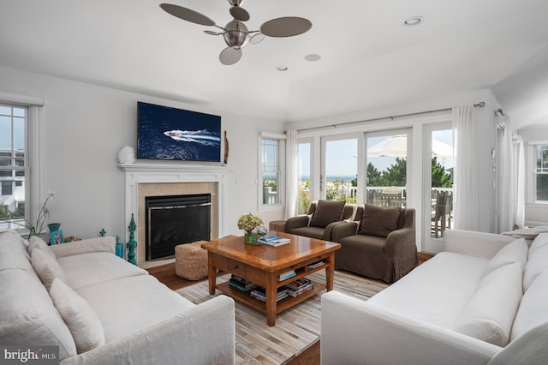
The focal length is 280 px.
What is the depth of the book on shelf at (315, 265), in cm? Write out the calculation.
Edge pixels: (307, 267), (324, 262)
Actual span ≈ 17.9 cm
Span in the image = sqrt((324 - 307)^2 + (267 - 262)^2) = 18 px
Distance = focal length * actual span / span in the image = 280 * 17.9 / 18 = 278.4 cm
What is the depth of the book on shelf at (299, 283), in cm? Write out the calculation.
Edge pixels: (286, 287), (312, 282)
Actual span ≈ 25.6 cm
Span in the image = sqrt((312 - 286)^2 + (287 - 282)^2) = 26 px
Distance = focal length * actual span / span in the image = 280 * 25.6 / 26 = 275.7 cm
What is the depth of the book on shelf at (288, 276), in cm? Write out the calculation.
Edge pixels: (277, 279), (295, 272)
Actual span ≈ 17.2 cm
Span in the image = sqrt((295 - 277)^2 + (279 - 272)^2) = 19 px
Distance = focal length * actual span / span in the image = 280 * 17.2 / 19 = 253.5 cm
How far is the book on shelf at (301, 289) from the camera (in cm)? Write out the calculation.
Edge pixels: (288, 294), (313, 283)
Actual span ≈ 26.6 cm
Span in the image = sqrt((313 - 288)^2 + (294 - 283)^2) = 27 px
Distance = focal length * actual span / span in the image = 280 * 26.6 / 27 = 275.9 cm
